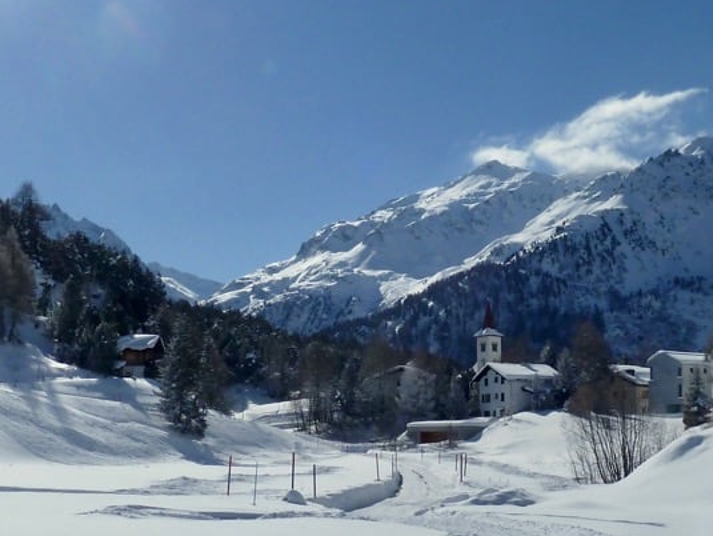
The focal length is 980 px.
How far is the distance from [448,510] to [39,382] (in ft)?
165

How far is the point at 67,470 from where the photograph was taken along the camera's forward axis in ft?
148

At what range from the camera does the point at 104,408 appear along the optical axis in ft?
222

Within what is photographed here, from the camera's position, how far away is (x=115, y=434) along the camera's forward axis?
5999cm

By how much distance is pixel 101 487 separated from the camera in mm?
36512

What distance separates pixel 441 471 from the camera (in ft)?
200

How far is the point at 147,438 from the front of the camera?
203 ft

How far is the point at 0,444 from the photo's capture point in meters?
51.0

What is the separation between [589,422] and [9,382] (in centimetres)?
4440

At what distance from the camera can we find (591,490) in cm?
3761

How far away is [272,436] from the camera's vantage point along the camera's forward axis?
243ft

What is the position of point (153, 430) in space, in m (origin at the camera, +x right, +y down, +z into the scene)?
(-12.68, 10.24, 63.84)

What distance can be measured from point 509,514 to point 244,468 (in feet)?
89.1

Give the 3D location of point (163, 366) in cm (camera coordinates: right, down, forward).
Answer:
(-1310, 670, 6891)

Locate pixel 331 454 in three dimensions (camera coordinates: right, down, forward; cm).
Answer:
(-165, 1331, 7110)

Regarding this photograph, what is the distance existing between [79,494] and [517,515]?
46.0ft

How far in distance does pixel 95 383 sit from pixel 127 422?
14.5 metres
